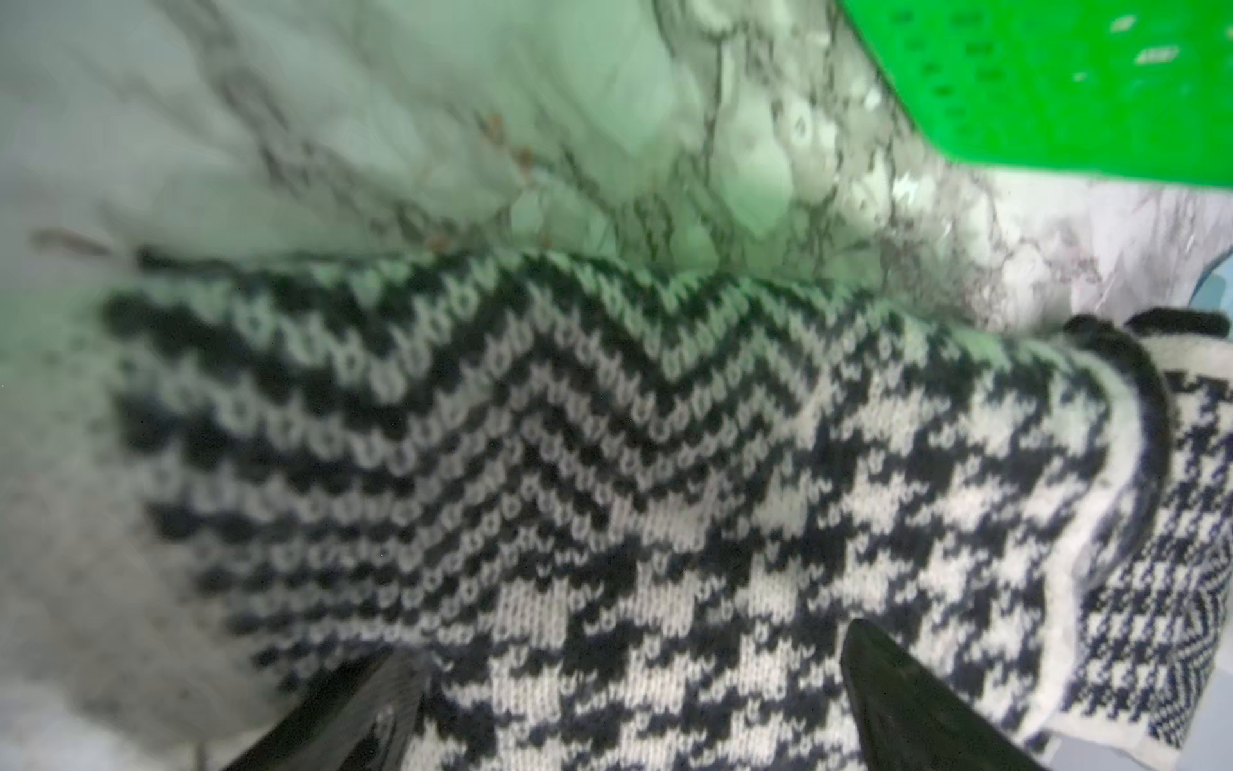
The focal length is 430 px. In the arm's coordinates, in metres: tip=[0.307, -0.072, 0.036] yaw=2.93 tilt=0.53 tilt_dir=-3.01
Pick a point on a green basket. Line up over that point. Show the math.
Green basket: at (1089, 87)
Where the gripper would land: (623, 637)
Error right in the image ≈ 0.093 m
Error up in the image ≈ 0.105 m
Image right, in the arm's axes = (cos(yaw), sin(yaw)) = (cos(2.93), sin(2.93)) = (-0.978, 0.210)
Image up, in the arm's axes = (-sin(yaw), cos(yaw)) = (-0.210, -0.978)
Move = error right * image right + error up * image up = 0.093 * (-0.978, 0.210) + 0.105 * (-0.210, -0.978) = (-0.113, -0.083) m
New position = tip + move = (0.307, -0.072) + (-0.113, -0.083) = (0.194, -0.155) m
Distance to move = sqrt((-0.113)^2 + (-0.083)^2) = 0.140 m
Lined up before moving (within 0.02 m)? 0.140 >= 0.02, so no
